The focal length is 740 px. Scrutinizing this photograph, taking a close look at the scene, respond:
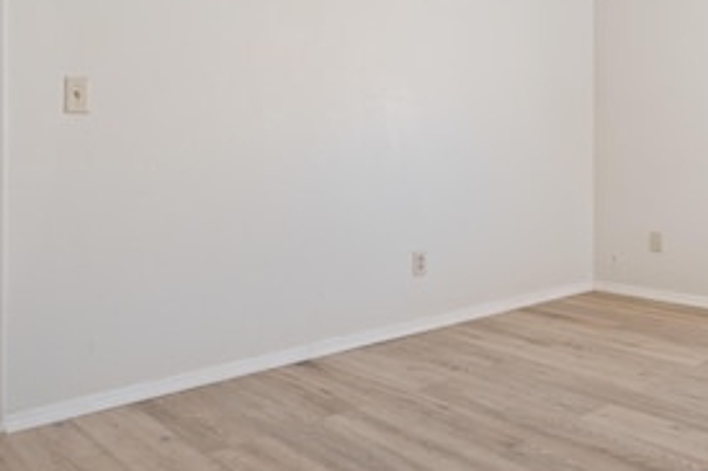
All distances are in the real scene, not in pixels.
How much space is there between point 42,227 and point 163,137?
525mm

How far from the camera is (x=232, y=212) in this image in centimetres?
312

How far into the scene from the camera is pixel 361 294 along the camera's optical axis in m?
3.59

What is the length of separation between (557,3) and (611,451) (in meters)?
2.98

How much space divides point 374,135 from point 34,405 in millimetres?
1758

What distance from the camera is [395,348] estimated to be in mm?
3541

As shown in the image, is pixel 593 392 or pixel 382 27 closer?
pixel 593 392

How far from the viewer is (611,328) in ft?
12.3

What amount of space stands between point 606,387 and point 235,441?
4.60 feet

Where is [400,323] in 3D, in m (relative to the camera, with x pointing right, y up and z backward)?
(0.25, -0.42, -3.75)

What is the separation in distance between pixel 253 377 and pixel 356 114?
124 centimetres

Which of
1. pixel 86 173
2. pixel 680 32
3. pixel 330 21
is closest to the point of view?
pixel 86 173

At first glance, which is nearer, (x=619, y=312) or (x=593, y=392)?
(x=593, y=392)

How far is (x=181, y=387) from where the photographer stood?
10.0 ft

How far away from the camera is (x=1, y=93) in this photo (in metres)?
2.56

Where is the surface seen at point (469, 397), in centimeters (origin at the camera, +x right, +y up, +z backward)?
(45, -60, -283)

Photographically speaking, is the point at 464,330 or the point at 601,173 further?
the point at 601,173

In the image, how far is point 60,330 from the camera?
276cm

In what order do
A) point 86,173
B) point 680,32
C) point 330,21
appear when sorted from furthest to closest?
point 680,32 → point 330,21 → point 86,173

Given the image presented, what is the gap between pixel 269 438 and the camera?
2530mm

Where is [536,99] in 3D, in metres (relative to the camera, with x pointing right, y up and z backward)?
(1.12, 0.83, -4.30)

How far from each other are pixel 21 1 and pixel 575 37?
10.5ft

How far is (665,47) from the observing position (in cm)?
416
